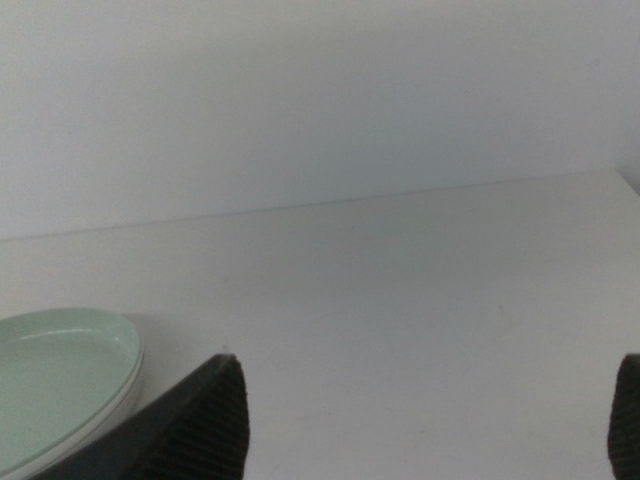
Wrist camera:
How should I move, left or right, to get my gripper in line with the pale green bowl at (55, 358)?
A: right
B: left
B
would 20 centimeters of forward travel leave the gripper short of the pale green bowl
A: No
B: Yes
B
